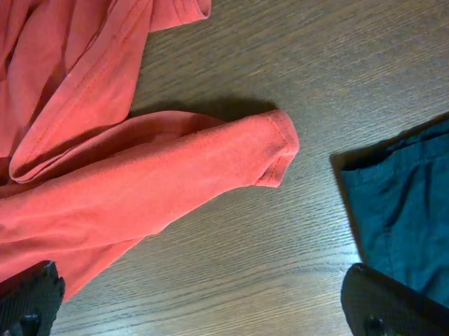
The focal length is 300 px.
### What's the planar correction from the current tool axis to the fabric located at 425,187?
Right: 0.152 m, down: 0.026 m.

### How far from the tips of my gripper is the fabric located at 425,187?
0.190 m.

